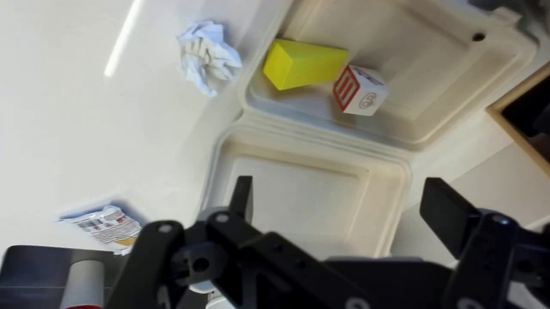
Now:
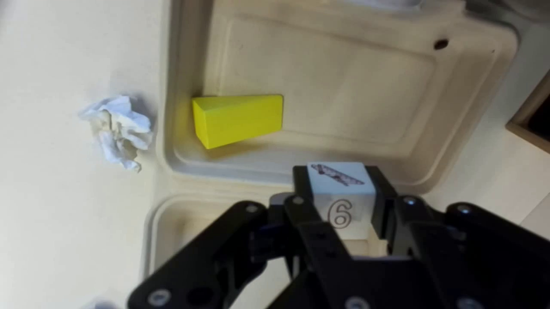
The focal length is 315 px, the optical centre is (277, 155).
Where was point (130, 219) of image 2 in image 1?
[172, 134]
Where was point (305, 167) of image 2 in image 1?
moved
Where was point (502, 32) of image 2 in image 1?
[528, 43]
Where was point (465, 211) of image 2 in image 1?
on the gripper
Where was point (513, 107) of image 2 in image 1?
[497, 95]
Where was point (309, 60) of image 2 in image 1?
[380, 26]
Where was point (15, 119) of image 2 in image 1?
[94, 21]
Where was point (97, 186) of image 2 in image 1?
[153, 100]
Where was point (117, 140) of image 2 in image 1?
[201, 66]
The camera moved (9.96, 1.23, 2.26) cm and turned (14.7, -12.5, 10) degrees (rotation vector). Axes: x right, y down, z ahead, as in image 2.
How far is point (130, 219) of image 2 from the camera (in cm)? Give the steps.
Match in image 1: (172, 134)
Lens distortion: small
Without the rotation = (172, 134) rotated by (-14.7, 12.5, -10) degrees = (248, 227)
Disparity in x = 248 - 130 = 118 px
Pixels from centre = 248 - 277 = -29 px
Depth = (focal length * move right - pixels from centre * move ahead) / disparity = (315 * 9.96 - (-29) * 2.26) / 118 = (3137.4 - (-65.54)) / 118 = 3202.94 / 118 = 27.1 cm
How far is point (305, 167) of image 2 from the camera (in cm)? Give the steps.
Match in image 1: it moved, so can't triangulate
Depth by eye ≈ 16.3 cm
